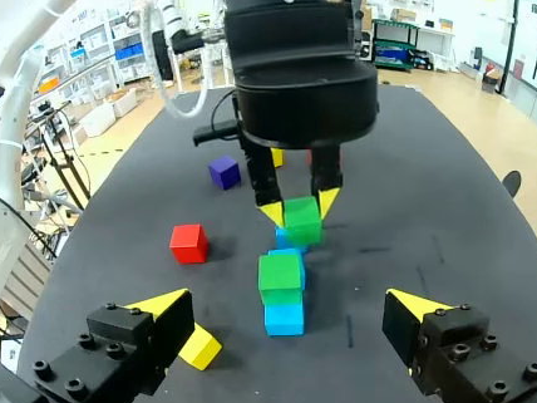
Before I do anything, I need to know how wide the green cube near x=280, y=271 is. Answer in centimeters. Roughly is fine. Answer: Roughly 3 centimetres.
Between the yellow cube near x=202, y=347 and the purple cube near x=223, y=171, what's the distance, in centimeters? Roughly is fine. Answer: Estimated: 22 centimetres.
Check which of the red cube near x=187, y=241 and the yellow cube near x=202, y=347 is farther from the camera. Answer: The red cube is deeper.
